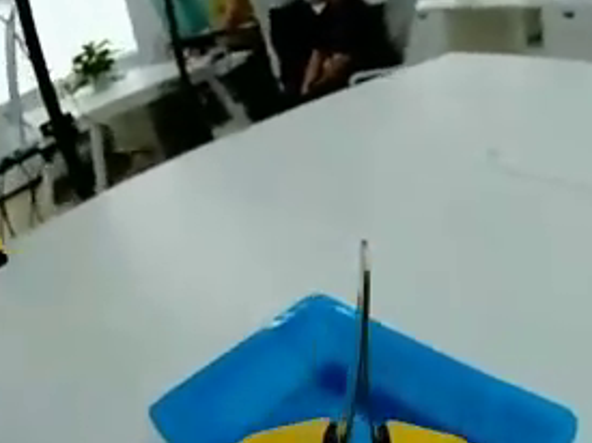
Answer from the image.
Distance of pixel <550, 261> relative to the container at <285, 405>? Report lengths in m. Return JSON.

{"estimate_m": 0.225}

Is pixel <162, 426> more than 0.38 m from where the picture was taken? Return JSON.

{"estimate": false}

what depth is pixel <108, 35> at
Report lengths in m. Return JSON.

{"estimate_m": 3.736}

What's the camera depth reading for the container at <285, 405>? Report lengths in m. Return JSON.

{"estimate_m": 0.259}

